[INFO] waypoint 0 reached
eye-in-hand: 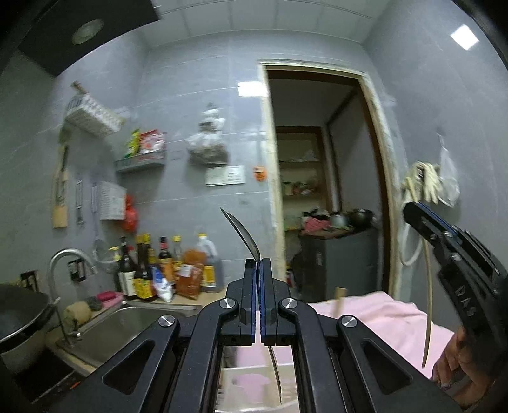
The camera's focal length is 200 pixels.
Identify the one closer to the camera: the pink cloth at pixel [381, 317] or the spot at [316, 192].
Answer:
The pink cloth at pixel [381, 317].
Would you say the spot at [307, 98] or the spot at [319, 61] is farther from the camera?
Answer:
The spot at [307, 98].
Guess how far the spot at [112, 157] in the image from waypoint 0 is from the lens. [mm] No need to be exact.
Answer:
About 726mm.
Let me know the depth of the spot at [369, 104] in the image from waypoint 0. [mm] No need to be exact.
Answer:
About 961mm.
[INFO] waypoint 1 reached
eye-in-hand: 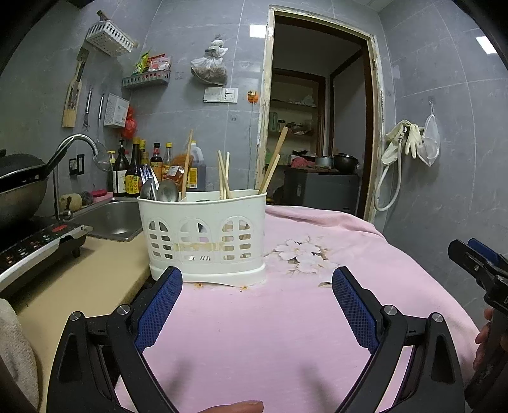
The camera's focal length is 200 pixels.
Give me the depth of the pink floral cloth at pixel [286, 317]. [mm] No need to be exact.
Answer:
About 203mm.
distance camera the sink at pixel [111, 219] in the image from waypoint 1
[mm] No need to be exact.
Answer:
About 649mm.
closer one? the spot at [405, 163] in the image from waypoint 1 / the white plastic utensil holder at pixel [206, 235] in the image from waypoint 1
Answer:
The white plastic utensil holder at pixel [206, 235] in the image from waypoint 1.
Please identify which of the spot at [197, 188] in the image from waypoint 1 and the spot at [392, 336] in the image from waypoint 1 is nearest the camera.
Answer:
The spot at [392, 336] in the image from waypoint 1.
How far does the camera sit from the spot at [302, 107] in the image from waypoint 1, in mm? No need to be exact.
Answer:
About 2040mm.
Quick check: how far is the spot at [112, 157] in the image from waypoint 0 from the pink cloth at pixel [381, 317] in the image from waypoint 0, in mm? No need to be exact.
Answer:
About 1212mm.
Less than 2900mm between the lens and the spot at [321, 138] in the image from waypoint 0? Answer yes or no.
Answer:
Yes.
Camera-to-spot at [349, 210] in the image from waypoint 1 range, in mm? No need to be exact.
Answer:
About 1470mm.
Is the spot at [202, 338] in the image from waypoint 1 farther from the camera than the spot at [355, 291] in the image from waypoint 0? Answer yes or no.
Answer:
No.
